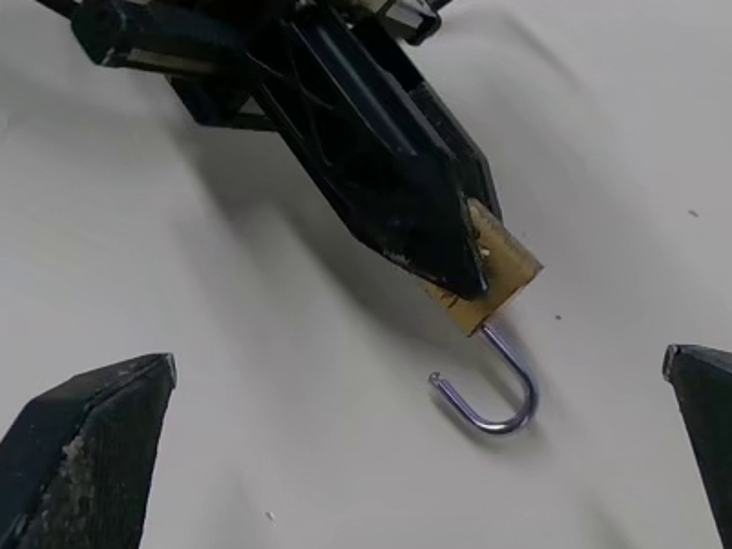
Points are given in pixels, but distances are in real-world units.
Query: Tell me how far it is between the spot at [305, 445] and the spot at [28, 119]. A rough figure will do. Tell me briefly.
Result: roughly 136 mm
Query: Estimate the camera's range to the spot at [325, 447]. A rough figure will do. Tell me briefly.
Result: Depth: 166 mm.
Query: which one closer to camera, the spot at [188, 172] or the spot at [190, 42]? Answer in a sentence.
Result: The spot at [190, 42] is the nearer one.
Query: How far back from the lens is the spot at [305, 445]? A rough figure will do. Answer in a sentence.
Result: I'd say 165 mm.
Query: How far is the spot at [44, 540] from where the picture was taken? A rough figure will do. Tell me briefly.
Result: 62 mm from the camera.
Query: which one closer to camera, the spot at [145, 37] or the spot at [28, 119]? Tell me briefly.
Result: The spot at [145, 37], it seems.
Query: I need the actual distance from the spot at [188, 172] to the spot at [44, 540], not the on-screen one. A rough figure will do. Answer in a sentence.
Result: I get 161 mm.
